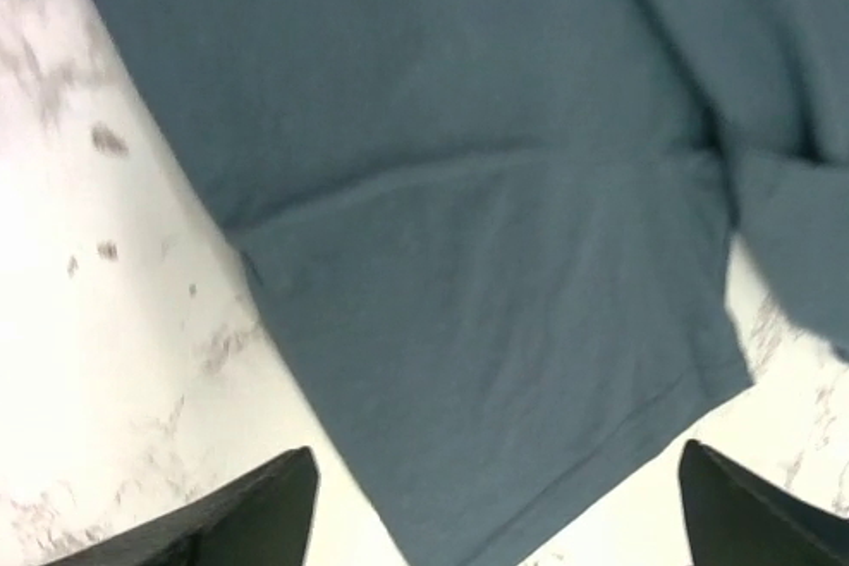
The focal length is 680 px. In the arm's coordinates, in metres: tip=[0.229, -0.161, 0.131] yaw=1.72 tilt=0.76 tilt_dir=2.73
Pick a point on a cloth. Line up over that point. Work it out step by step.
Cloth: at (482, 178)
Going straight down, the gripper lands at: (349, 354)
Offset right in the image ≈ 0.056 m
Offset up in the image ≈ 0.065 m
Image right, in the arm's axes = (cos(yaw), sin(yaw)) = (cos(1.72), sin(1.72)) = (-0.149, 0.989)
Image up, in the arm's axes = (-sin(yaw), cos(yaw)) = (-0.989, -0.149)
Move = offset right × image right + offset up × image up = 0.056 × (-0.149, 0.989) + 0.065 × (-0.989, -0.149) = (-0.073, 0.046) m
New position = tip + move = (0.229, -0.161) + (-0.073, 0.046) = (0.156, -0.115) m
Distance to move = √((-0.073)² + 0.046²) = 0.086 m
Lined up before the move (within 0.02 m)? 0.086 ≥ 0.02, so no
